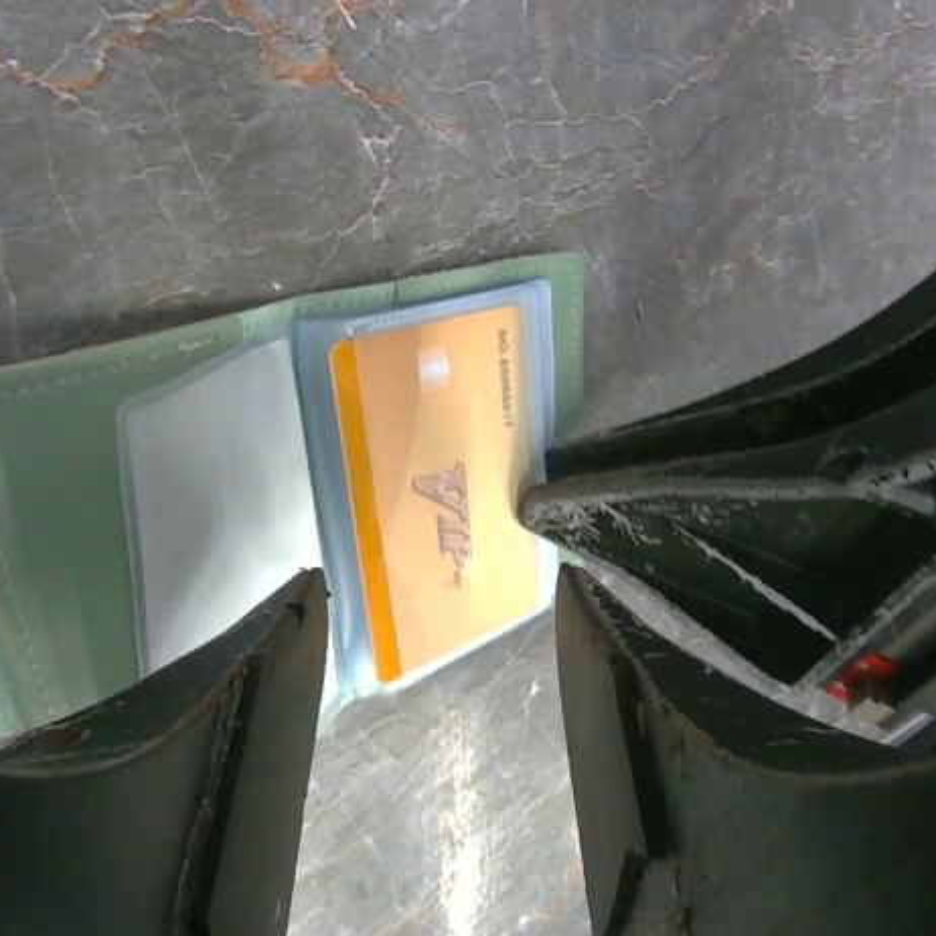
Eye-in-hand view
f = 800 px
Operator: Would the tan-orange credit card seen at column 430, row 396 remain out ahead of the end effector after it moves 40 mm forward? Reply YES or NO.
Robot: YES
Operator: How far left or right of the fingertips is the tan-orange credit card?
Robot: Estimate: 2 mm to the left.
